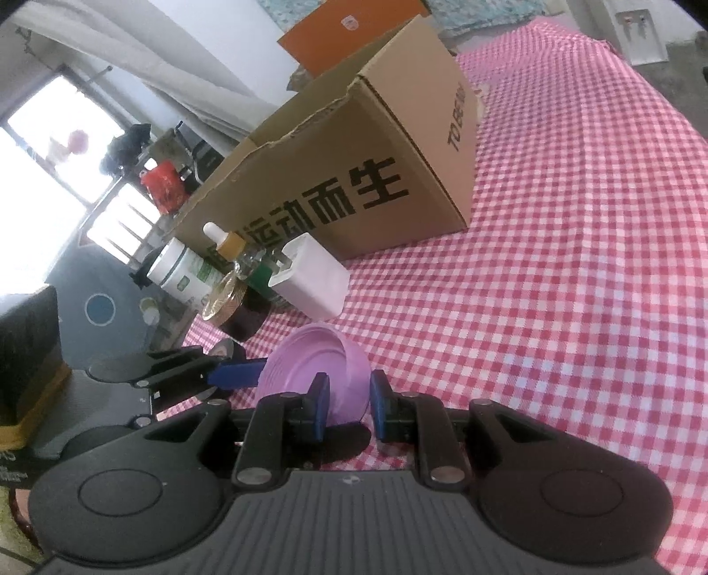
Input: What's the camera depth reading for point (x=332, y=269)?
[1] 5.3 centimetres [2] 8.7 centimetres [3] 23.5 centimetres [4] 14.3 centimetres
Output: 3
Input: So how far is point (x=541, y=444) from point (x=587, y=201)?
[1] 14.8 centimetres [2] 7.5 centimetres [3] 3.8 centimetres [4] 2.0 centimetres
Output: 1
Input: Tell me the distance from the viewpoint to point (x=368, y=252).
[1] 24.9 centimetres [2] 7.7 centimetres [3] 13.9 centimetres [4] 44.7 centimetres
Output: 1
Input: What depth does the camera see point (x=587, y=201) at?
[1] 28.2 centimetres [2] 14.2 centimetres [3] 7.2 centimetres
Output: 2
